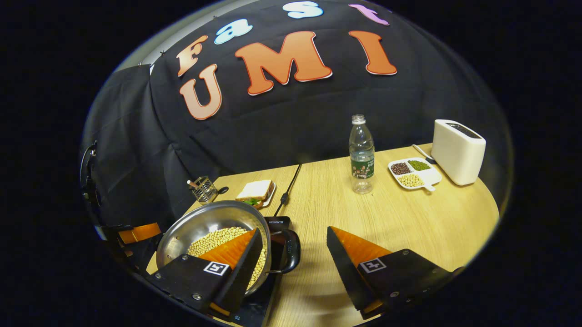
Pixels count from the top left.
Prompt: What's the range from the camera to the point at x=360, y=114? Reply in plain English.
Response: In camera coordinates, the point at x=360, y=114 has a depth of 52.3 cm.

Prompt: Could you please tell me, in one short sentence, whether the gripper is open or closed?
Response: The gripper is open.

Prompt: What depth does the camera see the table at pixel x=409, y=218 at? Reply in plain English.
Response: The range from the camera to the table at pixel x=409, y=218 is 22.4 cm.

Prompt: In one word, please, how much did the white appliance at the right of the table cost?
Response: Unknown.

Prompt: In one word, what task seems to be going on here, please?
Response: Cooking.

